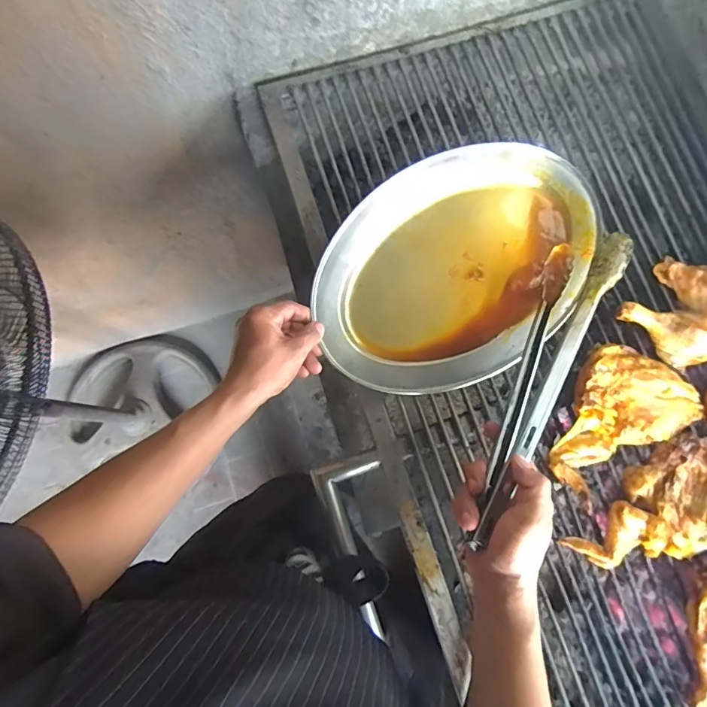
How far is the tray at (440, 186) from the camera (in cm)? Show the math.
Edges: (316, 269), (590, 269)
True size ~ 33.1 cm
Apparent size = 590 - 316 = 274 px
Focal length ~ 460 px
Distance = focal length * true size / apparent size = 460 * 33.1 / 274 = 55.6 cm
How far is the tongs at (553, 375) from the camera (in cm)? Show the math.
Edges: (623, 234), (469, 545)
True size ~ 35.1 cm
Apparent size = sqrt((623 - 469)**2 + (545 - 234)**2) = 347 px
Distance = focal length * true size / apparent size = 460 * 35.1 / 347 = 46.5 cm
